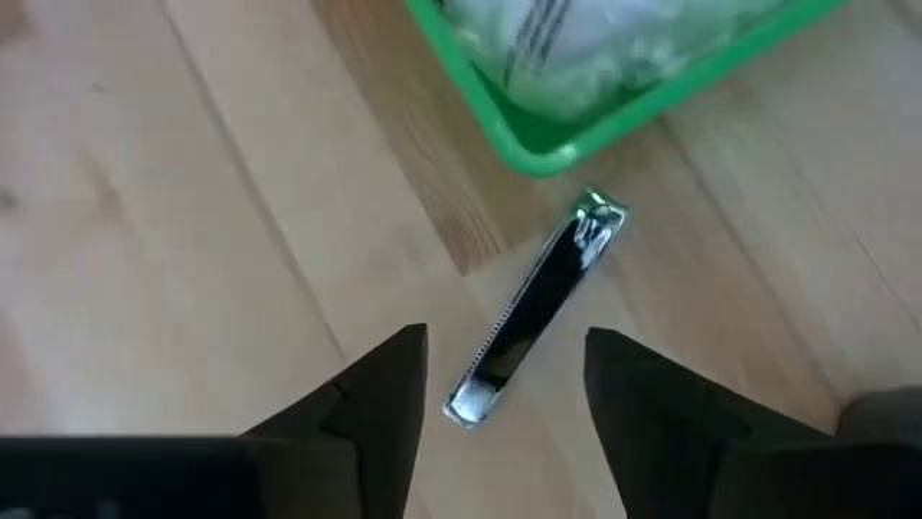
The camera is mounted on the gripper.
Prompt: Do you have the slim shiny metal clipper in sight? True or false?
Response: true

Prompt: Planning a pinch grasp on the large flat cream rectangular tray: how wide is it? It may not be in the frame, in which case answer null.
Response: null

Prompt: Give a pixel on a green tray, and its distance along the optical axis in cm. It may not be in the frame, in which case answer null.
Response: 578,137, 8.5 cm

